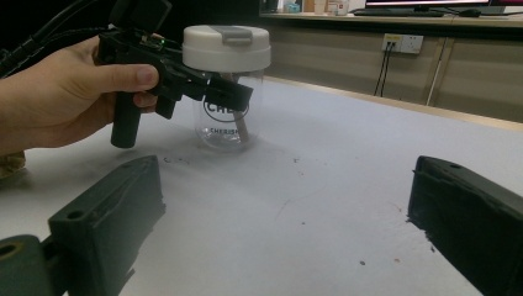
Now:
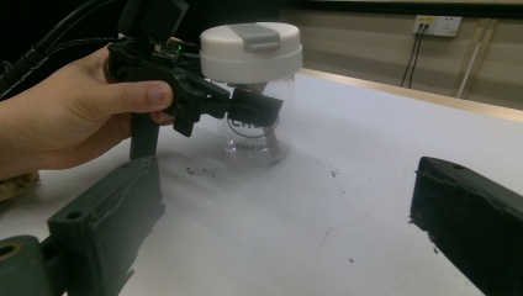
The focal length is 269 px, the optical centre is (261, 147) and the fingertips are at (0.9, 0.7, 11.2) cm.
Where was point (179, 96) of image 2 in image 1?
[164, 78]
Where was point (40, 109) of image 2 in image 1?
[34, 86]
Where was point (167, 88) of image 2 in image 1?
[153, 70]
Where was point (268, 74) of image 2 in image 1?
[241, 65]
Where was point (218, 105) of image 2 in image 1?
[198, 87]
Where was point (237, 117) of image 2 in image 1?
[213, 100]
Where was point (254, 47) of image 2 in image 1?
[231, 41]
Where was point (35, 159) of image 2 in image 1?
[28, 135]
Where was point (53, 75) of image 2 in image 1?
[47, 58]
